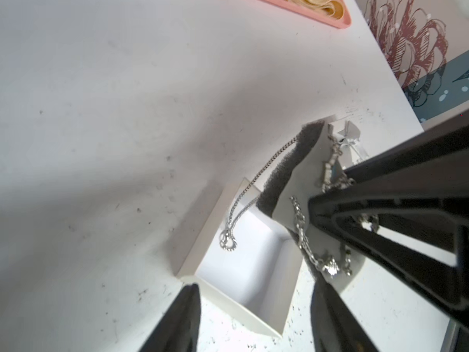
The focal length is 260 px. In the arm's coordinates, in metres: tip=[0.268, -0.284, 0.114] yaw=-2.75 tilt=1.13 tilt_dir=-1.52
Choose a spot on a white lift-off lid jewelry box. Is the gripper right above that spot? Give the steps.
White lift-off lid jewelry box: at (248, 279)
Where the gripper would land: (167, 305)
Offset right in the image ~ 0.058 m
Offset up in the image ~ 0.017 m
Image right, in the arm's axes = (cos(yaw), sin(yaw)) = (cos(-2.75), sin(-2.75)) = (-0.924, -0.382)
Image up, in the arm's axes = (-sin(yaw), cos(yaw)) = (0.382, -0.924)
Move = offset right * image right + offset up * image up = 0.058 * (-0.924, -0.382) + 0.017 * (0.382, -0.924) = (-0.047, -0.038) m
Goal = tip + move = (0.268, -0.284) + (-0.047, -0.038) = (0.221, -0.322) m
Length of the move = sqrt((-0.047)**2 + (-0.038)**2) = 0.060 m
Lined up (within 0.02 m)? 0.060 >= 0.02, so no
